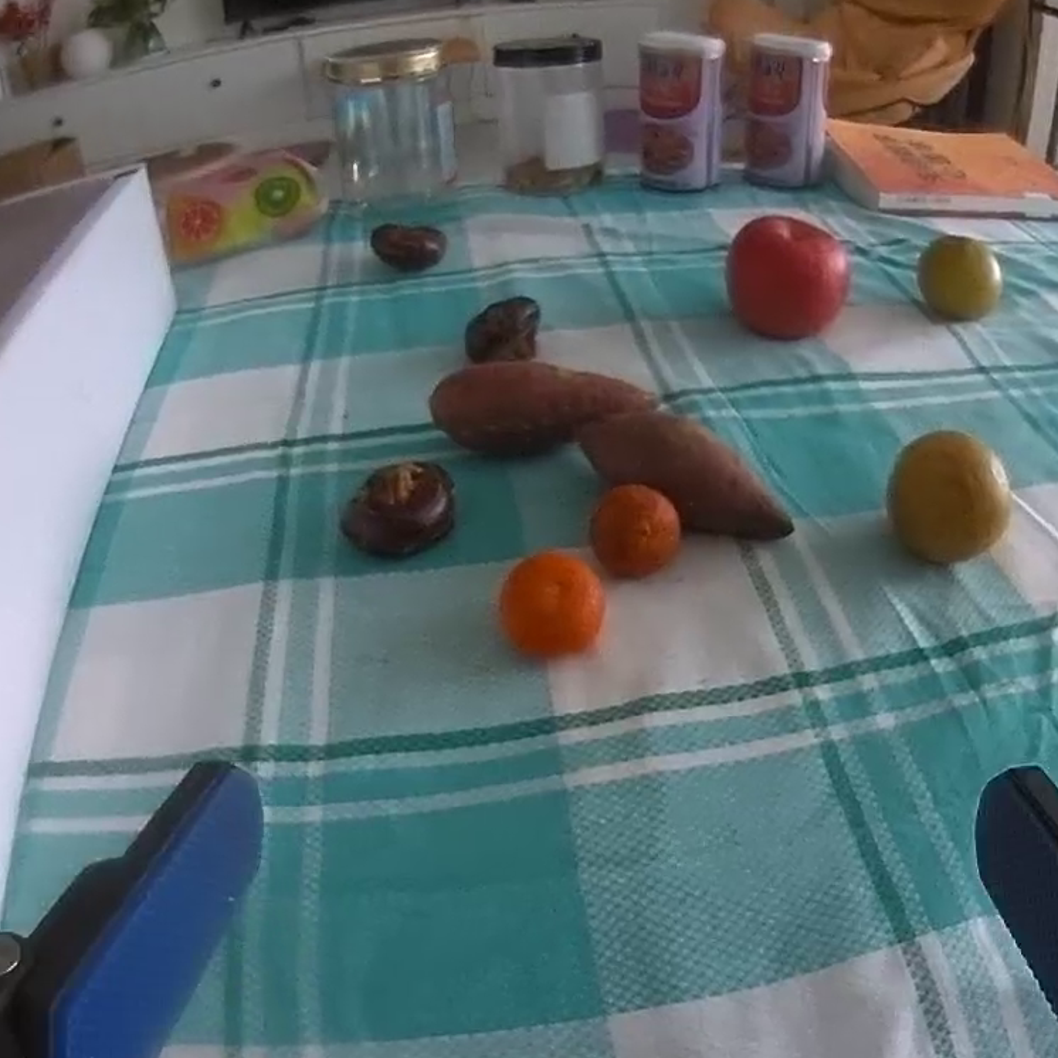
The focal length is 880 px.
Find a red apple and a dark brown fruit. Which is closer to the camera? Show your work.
Red apple: pixel (784, 263), depth: about 42.7 cm
Dark brown fruit: pixel (399, 512), depth: about 31.5 cm
Depths: 31.5 < 42.7
Closer to the camera: dark brown fruit
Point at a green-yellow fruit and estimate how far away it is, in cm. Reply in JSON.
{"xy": [950, 487], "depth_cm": 29.6}
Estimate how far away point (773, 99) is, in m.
0.608
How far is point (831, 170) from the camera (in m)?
0.668
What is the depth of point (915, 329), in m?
0.466
